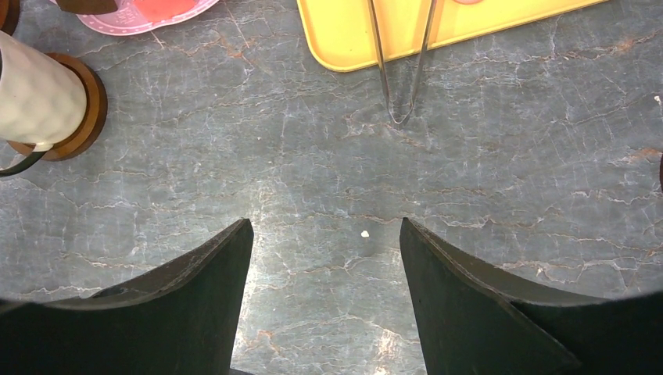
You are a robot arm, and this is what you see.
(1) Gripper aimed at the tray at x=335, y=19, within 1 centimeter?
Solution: No.
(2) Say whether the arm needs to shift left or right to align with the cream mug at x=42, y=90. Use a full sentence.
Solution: Relative to the end effector, the cream mug at x=42, y=90 falls on the left.
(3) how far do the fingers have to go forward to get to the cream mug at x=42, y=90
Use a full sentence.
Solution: Moving straight along its axis, the tool tip reaches the level of the cream mug at x=42, y=90 after 16.7 centimeters.
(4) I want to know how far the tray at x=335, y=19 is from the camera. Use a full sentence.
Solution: From where the picture was taken, the tray at x=335, y=19 is about 32.4 centimeters away.
